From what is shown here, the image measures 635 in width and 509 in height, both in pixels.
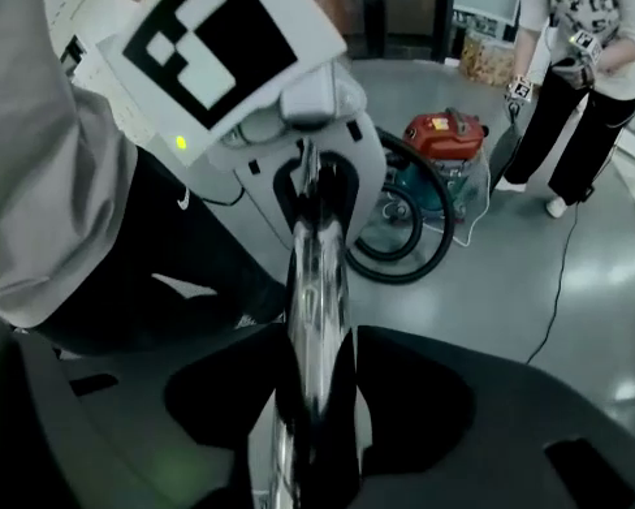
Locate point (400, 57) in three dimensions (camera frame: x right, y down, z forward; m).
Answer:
(1.055, -2.423, 1.664)

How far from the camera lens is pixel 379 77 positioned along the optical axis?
5.084ft

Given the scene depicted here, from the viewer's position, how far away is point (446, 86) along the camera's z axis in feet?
4.468

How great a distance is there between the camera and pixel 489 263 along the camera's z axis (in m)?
0.765

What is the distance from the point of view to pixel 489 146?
3.353ft

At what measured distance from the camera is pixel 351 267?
2.898 ft

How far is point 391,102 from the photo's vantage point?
1.338 metres

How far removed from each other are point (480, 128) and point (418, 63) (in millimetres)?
2298

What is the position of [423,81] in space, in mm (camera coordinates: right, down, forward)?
(1109, -1749, 1437)

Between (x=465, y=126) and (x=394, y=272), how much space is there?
2.102ft

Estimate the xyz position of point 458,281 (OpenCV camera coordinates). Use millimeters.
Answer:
(623, 133, 772)

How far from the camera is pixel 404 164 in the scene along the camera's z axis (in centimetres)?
71.0

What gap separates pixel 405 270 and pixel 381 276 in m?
0.118

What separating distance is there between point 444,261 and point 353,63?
260.2 centimetres

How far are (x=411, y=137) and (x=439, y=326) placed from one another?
0.755 m

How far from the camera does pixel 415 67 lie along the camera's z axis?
62.48 inches

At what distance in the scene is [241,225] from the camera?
3.542ft
